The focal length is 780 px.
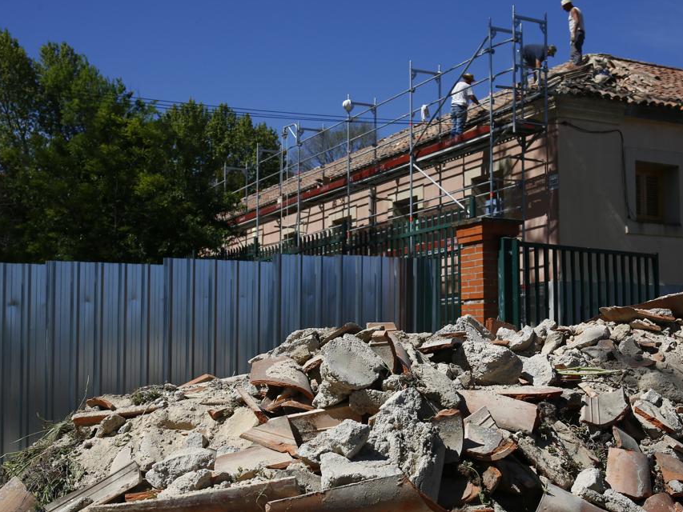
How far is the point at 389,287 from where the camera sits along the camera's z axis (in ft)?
32.3

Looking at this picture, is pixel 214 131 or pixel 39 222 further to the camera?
pixel 214 131

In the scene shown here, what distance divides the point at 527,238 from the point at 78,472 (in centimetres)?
961

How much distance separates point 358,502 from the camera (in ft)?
13.9

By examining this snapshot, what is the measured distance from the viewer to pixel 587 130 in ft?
44.2

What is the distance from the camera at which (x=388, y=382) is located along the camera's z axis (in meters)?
5.50

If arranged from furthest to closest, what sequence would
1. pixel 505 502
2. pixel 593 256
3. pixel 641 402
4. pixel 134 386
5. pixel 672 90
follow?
pixel 672 90, pixel 593 256, pixel 134 386, pixel 641 402, pixel 505 502

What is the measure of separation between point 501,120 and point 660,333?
665 centimetres

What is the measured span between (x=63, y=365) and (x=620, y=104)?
1030 centimetres

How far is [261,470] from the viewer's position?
476cm

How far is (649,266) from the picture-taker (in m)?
11.0

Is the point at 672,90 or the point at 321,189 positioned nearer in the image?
the point at 672,90

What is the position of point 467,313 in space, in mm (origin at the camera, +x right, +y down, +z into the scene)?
(1570, 714, 9643)

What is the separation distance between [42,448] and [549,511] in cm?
456

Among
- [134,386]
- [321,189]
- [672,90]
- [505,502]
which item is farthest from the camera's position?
[321,189]

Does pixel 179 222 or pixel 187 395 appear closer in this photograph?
pixel 187 395

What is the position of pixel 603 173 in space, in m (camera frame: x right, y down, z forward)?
(4.66, -1.48, 13.62)

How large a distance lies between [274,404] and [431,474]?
1635 mm

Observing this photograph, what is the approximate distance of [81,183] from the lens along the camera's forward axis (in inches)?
630

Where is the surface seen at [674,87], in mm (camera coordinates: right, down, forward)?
(6625, -3358, 15146)

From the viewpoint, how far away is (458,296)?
9785 mm

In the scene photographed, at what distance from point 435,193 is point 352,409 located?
10.7 m

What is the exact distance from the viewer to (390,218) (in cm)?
1646
